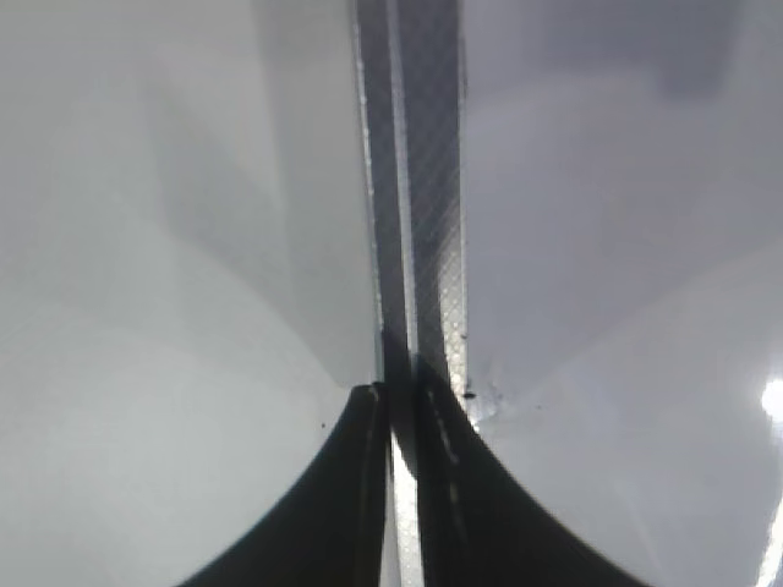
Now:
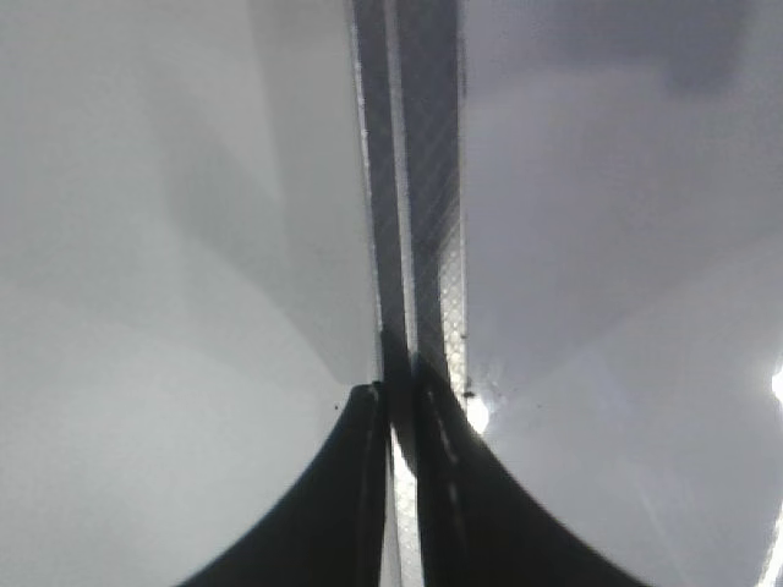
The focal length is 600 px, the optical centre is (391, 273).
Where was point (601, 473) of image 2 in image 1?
[597, 482]
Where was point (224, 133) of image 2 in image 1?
[224, 139]
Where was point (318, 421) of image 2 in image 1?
[315, 428]
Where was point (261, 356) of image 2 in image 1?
[258, 362]
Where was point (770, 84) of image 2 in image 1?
[762, 94]
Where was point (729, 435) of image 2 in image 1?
[725, 443]
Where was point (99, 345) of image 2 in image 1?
[95, 350]
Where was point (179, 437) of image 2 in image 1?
[174, 444]
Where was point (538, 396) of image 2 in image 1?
[535, 403]
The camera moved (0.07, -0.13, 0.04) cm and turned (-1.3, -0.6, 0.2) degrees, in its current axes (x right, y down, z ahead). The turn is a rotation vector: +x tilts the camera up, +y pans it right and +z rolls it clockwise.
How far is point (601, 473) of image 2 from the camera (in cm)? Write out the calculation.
Match in image 1: (597, 482)
Lens distortion: small
Corrected for the turn = (597, 482) rotated by (1.3, 0.6, -0.2) degrees = (603, 467)
Disparity in y = 467 − 473 = -6 px, too small to triangulate
Estimated depth ≈ 12.8 cm
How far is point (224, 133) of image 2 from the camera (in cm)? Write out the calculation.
Match in image 1: (224, 139)
Lens distortion: small
Corrected for the turn = (224, 139) rotated by (1.3, 0.6, -0.2) degrees = (229, 126)
Disparity in y = 126 − 133 = -7 px, too small to triangulate
Estimated depth ≈ 9.3 cm
